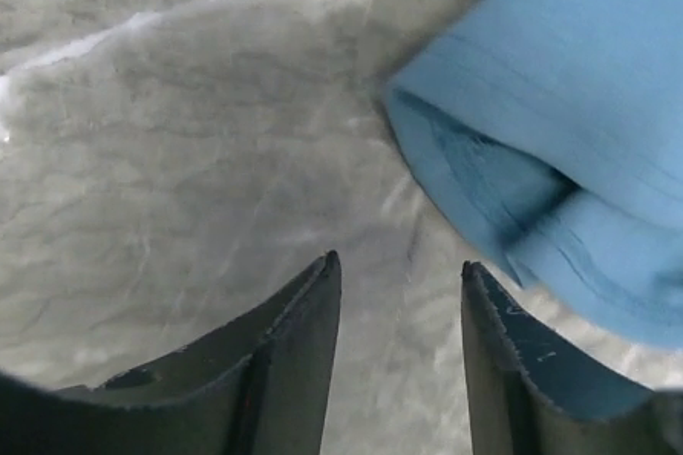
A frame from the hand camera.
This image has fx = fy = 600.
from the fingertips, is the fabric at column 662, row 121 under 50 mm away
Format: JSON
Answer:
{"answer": false}
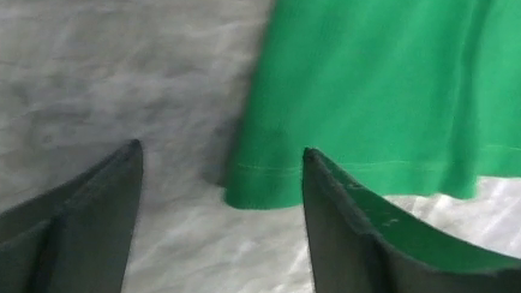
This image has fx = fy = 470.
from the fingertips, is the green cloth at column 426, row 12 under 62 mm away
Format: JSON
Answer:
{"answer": false}
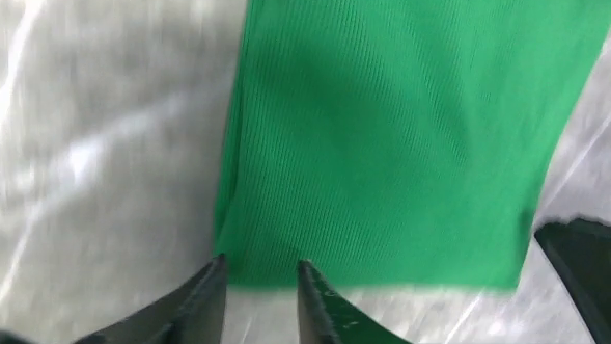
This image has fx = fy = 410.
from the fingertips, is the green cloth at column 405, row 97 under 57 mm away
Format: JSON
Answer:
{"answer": false}
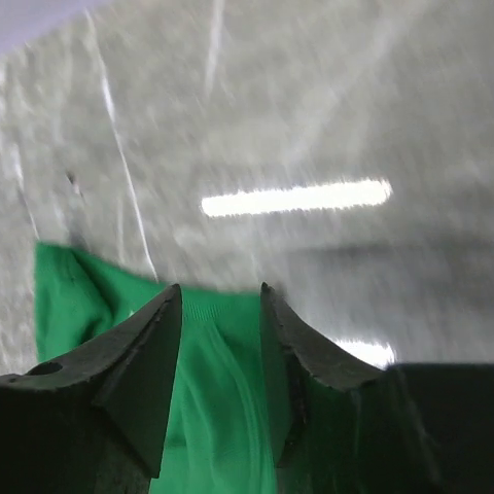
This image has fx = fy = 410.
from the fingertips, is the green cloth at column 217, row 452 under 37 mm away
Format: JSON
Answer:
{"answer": false}
